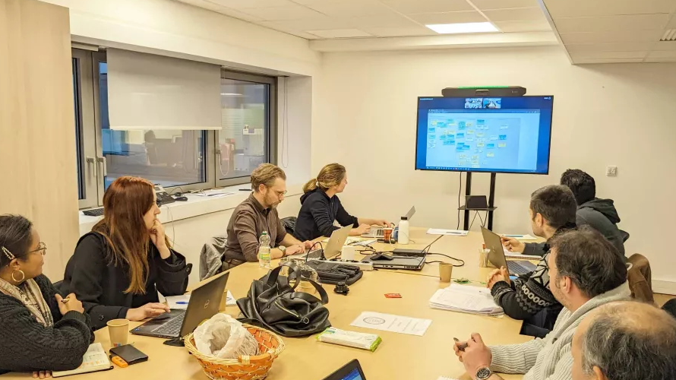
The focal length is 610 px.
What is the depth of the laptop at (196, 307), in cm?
248.5
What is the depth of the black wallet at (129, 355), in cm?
225.0
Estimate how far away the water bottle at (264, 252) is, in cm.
386.1
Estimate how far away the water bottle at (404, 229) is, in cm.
470.3
